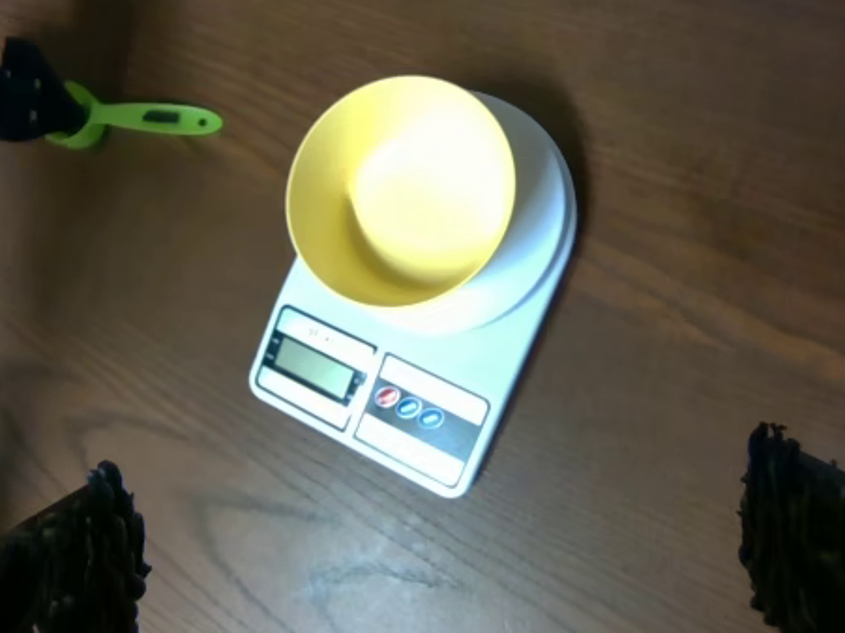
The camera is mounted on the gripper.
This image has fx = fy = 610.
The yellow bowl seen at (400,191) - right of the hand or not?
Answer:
no
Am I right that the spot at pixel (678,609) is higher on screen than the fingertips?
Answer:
No.
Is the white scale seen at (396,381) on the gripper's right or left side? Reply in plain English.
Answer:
I'd say left.
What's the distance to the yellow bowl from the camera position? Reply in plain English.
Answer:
Roughly 34.4 cm from the viewpoint.
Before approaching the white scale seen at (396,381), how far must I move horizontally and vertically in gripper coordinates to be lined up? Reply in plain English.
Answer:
Go 1.6 cm left and 12.1 cm down.
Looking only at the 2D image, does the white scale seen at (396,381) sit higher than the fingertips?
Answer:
Yes.
